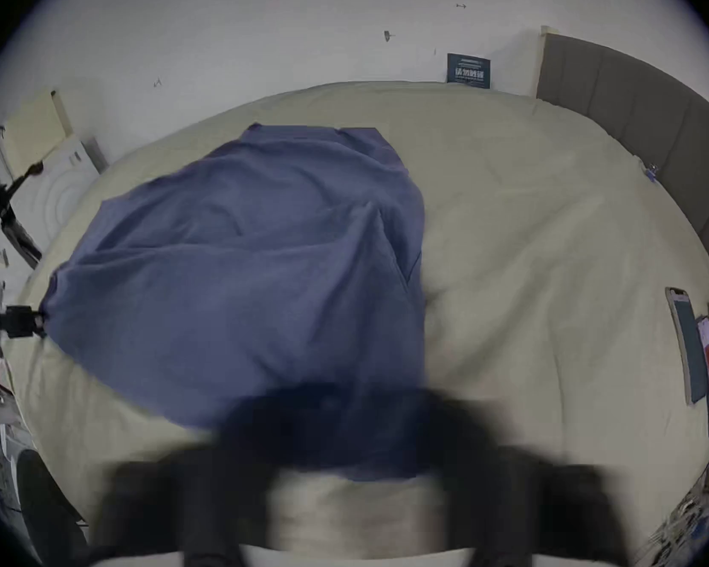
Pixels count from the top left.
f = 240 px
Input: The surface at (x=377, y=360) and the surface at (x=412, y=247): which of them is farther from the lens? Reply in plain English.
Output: Of the surface at (x=377, y=360) and the surface at (x=412, y=247), the one with the larger depth is the surface at (x=412, y=247).
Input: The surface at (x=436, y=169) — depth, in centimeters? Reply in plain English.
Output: The surface at (x=436, y=169) sits 23.1 centimeters from the camera.
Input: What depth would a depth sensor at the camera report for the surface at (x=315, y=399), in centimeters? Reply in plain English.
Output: The depth of the surface at (x=315, y=399) is 11.0 centimeters.
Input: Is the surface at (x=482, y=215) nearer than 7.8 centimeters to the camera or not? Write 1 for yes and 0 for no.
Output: 0
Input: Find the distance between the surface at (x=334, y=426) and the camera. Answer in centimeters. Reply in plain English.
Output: The surface at (x=334, y=426) lies at roughly 10.2 centimeters from the camera.
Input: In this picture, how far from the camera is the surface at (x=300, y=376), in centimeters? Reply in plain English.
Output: Seen from the camera, the surface at (x=300, y=376) lies at a depth of 11.8 centimeters.
